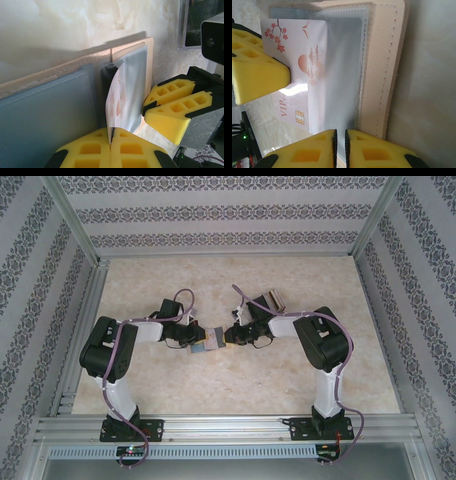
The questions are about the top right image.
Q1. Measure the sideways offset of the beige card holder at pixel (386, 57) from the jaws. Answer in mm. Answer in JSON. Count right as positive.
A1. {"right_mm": 19}

